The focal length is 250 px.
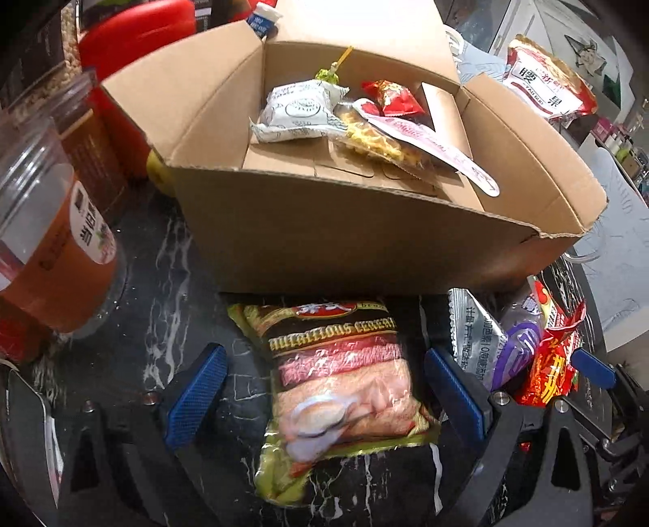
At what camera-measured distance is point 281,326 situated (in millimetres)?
93

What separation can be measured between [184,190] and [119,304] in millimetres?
109

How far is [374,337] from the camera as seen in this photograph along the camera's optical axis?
8.9cm

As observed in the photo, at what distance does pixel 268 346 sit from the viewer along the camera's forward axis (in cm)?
8.9

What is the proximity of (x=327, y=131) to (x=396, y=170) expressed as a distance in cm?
7.2

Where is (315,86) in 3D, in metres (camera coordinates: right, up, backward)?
(-0.007, 0.167, -0.177)

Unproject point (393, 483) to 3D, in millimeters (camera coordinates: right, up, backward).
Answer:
(38, -112, -95)

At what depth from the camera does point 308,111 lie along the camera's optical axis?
16.7 cm

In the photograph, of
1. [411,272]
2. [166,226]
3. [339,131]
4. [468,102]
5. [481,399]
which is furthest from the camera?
[468,102]

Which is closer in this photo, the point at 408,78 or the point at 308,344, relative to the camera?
the point at 308,344

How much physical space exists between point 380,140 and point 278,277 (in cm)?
14.8

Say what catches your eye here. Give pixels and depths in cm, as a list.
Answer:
- open cardboard box [324,239]: 8.8 cm
- cereal packet [345,384]: 7.6 cm

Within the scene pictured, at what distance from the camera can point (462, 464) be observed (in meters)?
0.101

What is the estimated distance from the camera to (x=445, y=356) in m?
0.097

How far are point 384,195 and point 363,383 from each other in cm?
6.0

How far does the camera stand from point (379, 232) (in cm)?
8.3

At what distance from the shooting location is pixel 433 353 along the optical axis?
0.334 feet

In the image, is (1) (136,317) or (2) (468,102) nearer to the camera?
(1) (136,317)
